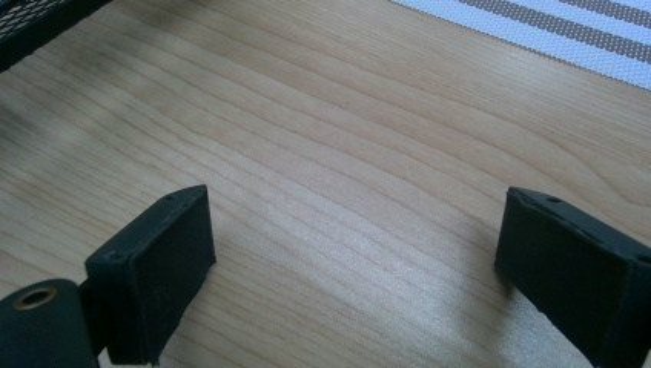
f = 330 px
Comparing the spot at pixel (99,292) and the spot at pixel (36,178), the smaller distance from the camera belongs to the spot at pixel (99,292).
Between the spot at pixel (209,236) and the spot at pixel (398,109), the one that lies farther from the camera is the spot at pixel (398,109).
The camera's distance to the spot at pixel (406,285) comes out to 9.7 cm.
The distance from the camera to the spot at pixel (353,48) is 13.8 cm.
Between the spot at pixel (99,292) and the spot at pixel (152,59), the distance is 10.9 cm.
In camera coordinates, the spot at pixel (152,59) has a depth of 13.5 cm.
